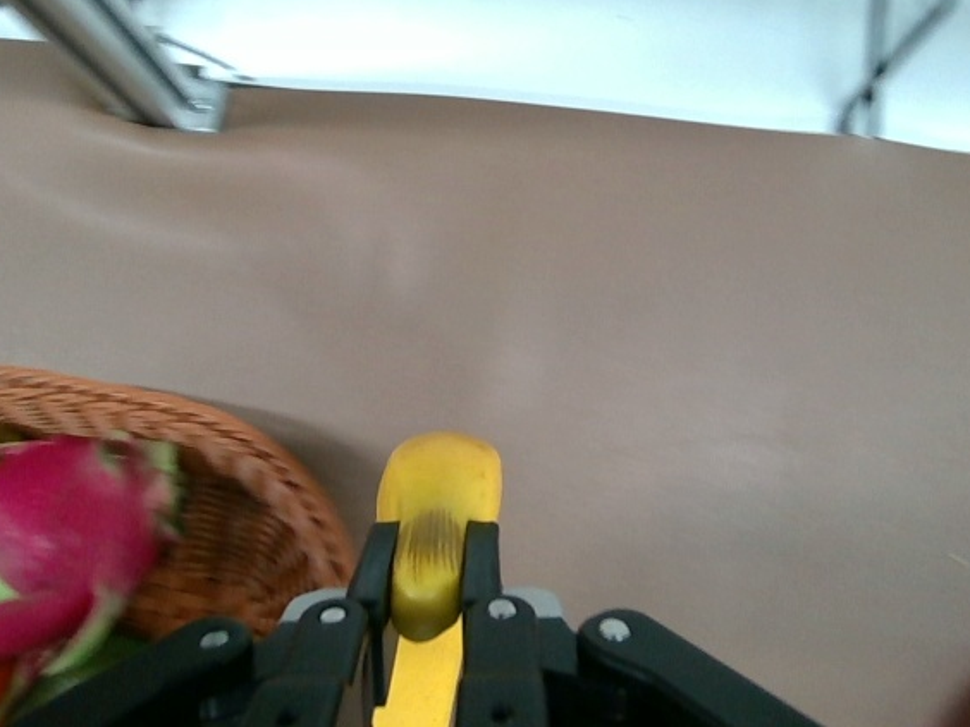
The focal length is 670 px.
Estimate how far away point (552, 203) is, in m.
0.453
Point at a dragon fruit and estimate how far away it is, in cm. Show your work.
Pixel: (38, 550)
Endpoints: (49, 439), (49, 671)
Span in pixels = 671 - 439 = 232 px
Actual span ≈ 11.4 cm
Distance = focal length · actual span / span in pixels = 670 · 11.4 / 232 = 32.9 cm
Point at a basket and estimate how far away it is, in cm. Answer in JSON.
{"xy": [263, 542], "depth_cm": 39.2}
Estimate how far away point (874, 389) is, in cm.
42.6
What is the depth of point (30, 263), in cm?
45.1
